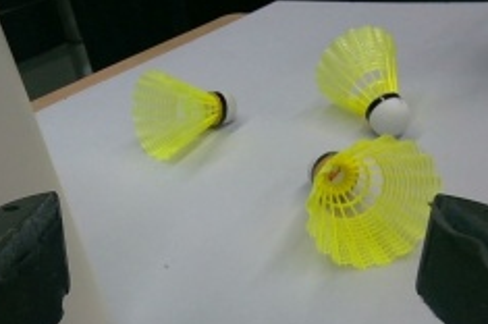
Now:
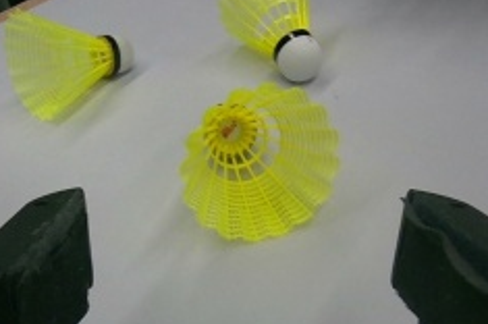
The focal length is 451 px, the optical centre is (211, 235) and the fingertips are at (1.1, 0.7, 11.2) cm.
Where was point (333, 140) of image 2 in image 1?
[435, 185]
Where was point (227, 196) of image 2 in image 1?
[336, 229]
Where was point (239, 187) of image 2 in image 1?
[345, 223]
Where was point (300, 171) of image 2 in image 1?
[401, 211]
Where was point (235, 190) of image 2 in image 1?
[341, 225]
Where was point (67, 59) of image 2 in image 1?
[182, 110]
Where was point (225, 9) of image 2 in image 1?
[322, 74]
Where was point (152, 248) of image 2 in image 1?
[268, 271]
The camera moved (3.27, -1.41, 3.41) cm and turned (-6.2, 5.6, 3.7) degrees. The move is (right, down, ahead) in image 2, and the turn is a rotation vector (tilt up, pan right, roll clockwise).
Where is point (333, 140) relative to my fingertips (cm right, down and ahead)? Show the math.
Match in image 1: (435, 185)
Lens distortion: small
Corrected for the turn = (435, 185) rotated by (6.2, -5.6, -3.7) degrees = (381, 125)
Disparity in x = 381 - 333 = 48 px
Pixels from centre = 381 - 211 = 170 px
Depth = (focal length * move right - pixels from centre * move ahead) / disparity = (451 * 3.27 - 170 * 3.41) / 48 = (1474.77 - 579.7) / 48 = 895.07 / 48 = 18.6 cm
Right of the camera = (x - centre x) * depth / focal length = (333 - 211) * 18.6 / 451 = 5.0 cm
Down from the camera = (y - centre y) * depth / focal length = (140 - 235) * 18.6 / 451 = -3.9 cm
From the fingertips = (right, down, depth) - fingertips = (5.0, -3.9, 18.6) - (1.1, 0.7, 11.2) = (3.9, -4.6, 7.4) cm
Is that point where the fingertips would close? no
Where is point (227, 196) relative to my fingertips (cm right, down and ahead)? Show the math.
Match in image 1: (336, 229)
Lens distortion: small
Corrected for the turn = (336, 229) rotated by (6.2, -5.6, -3.7) degrees = (288, 174)
Disparity in x = 288 - 227 = 61 px
Pixels from centre = 288 - 211 = 77 px
Depth = (focal length * move right - pixels from centre * move ahead) / disparity = (451 * 3.27 - 77 * 3.41) / 61 = (1474.77 - 262.57) / 61 = 1212.2 / 61 = 19.9 cm
Right of the camera = (x - centre x) * depth / focal length = (227 - 211) * 19.9 / 451 = 0.7 cm
Down from the camera = (y - centre y) * depth / focal length = (196 - 235) * 19.9 / 451 = -1.7 cm
From the fingertips = (right, down, depth) - fingertips = (0.7, -1.7, 19.9) - (1.1, 0.7, 11.2) = (-0.4, -2.4, 8.7) cm
Is that point where the fingertips would close? no
